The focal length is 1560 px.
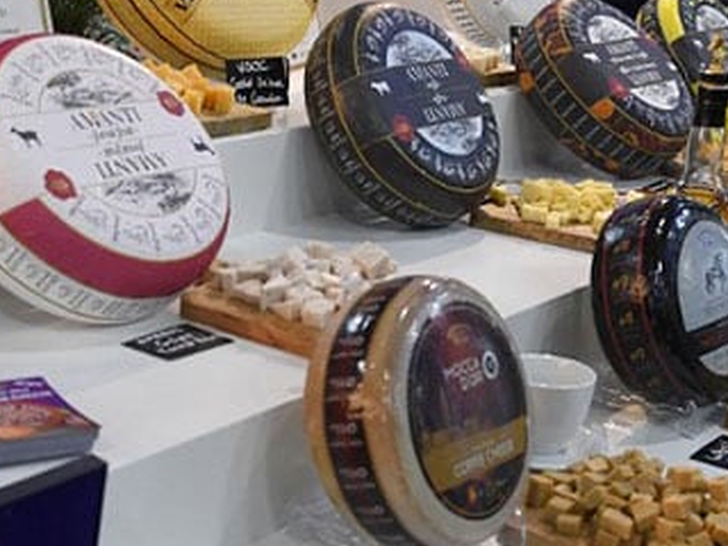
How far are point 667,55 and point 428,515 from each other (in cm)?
172

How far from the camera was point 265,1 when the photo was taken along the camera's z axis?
2565 mm

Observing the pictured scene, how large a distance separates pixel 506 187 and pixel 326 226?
0.41 metres

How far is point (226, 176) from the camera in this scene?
227cm

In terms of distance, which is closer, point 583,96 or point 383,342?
point 383,342

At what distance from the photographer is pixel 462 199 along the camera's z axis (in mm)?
2457

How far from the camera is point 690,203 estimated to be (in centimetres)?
217

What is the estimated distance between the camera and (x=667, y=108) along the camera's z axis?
9.58 feet

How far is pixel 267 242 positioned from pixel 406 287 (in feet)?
2.51

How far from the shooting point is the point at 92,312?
185 cm

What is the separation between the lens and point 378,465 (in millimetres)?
1538

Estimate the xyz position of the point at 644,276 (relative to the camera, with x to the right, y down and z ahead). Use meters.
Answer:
(0.36, 0.01, 2.07)

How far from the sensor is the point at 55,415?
148cm

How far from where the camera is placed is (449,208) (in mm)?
2457

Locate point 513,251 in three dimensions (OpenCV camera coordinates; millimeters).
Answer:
(227, -31, 2453)

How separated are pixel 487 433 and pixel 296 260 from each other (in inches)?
20.1

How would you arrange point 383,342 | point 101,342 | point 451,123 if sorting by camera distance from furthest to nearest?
point 451,123 > point 101,342 > point 383,342

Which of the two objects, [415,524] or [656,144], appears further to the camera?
[656,144]

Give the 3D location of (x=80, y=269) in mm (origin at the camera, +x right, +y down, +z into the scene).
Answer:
(-329, -5, 1793)

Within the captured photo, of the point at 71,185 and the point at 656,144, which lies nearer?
the point at 71,185

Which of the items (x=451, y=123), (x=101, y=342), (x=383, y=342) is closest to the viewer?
(x=383, y=342)

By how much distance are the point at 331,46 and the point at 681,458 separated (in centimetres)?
81

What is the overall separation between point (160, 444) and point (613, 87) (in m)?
1.53
